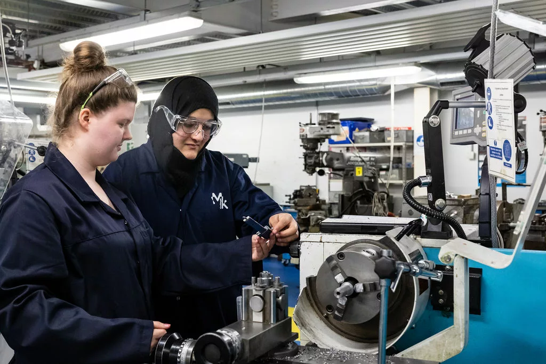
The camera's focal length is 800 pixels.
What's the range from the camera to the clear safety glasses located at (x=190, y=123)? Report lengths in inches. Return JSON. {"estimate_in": 92.9}
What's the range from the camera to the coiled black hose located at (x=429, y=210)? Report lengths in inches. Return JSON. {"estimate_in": 78.0}
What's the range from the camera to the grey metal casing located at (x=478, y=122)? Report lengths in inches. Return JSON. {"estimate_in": 84.6}
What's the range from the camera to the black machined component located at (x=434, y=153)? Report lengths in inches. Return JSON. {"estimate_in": 80.0}
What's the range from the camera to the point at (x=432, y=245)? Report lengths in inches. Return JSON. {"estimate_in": 77.8}
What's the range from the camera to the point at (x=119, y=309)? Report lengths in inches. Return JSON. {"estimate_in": 78.1}
